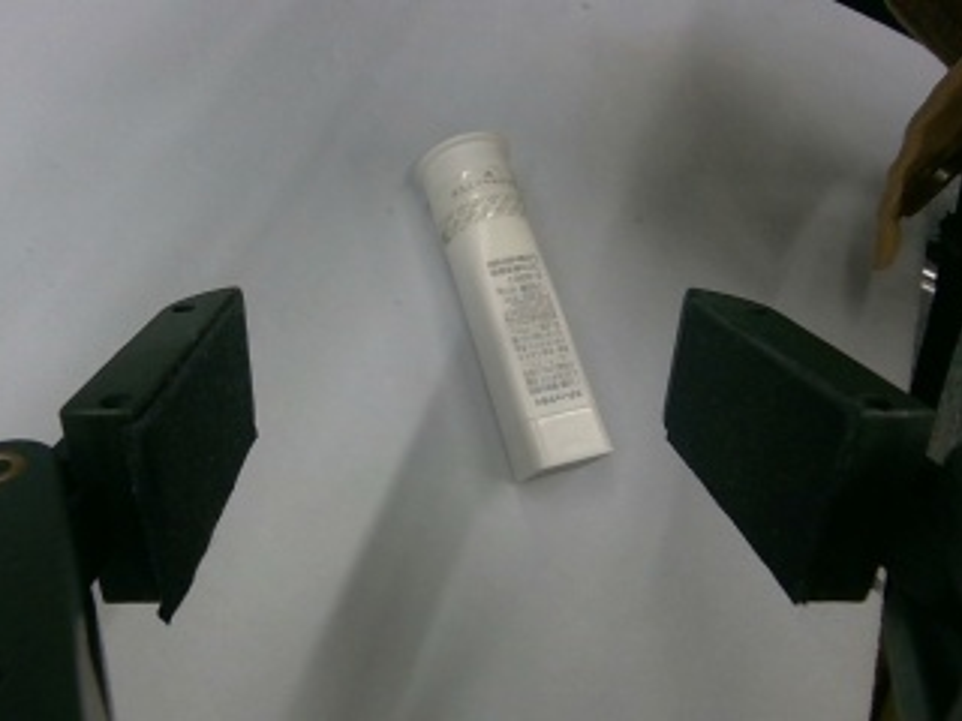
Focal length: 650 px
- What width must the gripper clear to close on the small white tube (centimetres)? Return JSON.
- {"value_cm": 2.3}
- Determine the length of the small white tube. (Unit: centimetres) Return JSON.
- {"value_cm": 8.8}
